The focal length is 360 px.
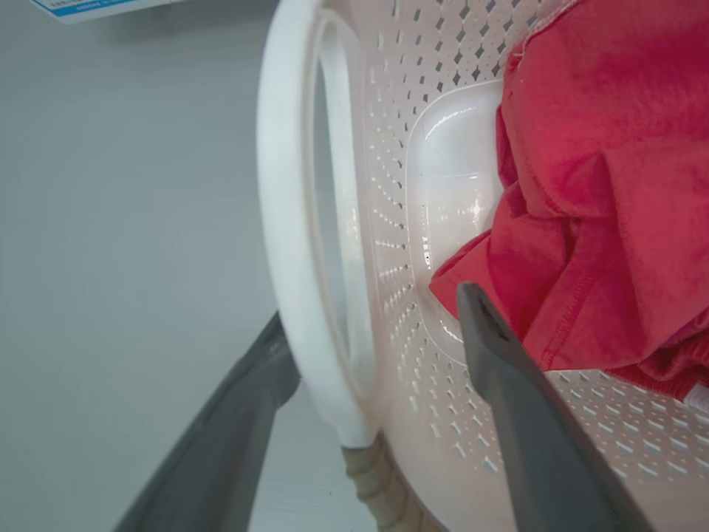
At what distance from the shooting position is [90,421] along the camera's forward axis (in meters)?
0.262

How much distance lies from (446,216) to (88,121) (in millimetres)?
261

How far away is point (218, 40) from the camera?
0.843ft

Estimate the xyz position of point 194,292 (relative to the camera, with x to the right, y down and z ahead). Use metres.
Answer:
(-0.109, 0.018, 0.255)

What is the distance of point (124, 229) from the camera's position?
0.861ft

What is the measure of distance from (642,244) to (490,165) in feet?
0.288

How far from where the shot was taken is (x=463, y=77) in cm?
17.5

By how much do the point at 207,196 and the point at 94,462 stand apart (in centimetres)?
21.0

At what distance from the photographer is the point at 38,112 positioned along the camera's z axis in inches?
10.72

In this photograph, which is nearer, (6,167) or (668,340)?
(668,340)

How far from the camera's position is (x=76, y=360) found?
265mm

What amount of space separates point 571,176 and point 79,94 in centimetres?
32.4

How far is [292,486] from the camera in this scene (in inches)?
9.20

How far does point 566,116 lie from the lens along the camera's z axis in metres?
0.144

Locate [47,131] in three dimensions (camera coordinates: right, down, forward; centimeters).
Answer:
(-22.1, -9.8, 27.1)

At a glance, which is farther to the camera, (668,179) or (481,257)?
(481,257)

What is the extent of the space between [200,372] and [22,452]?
0.527ft

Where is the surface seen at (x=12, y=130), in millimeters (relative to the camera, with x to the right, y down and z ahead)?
(-251, -100, 274)

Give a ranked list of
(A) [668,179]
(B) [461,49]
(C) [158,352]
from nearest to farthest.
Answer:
(A) [668,179]
(B) [461,49]
(C) [158,352]

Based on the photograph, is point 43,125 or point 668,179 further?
point 43,125

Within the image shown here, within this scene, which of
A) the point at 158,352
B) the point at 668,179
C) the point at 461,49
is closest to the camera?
the point at 668,179

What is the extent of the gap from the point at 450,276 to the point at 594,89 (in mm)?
99

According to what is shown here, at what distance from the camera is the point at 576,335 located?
15.1 cm
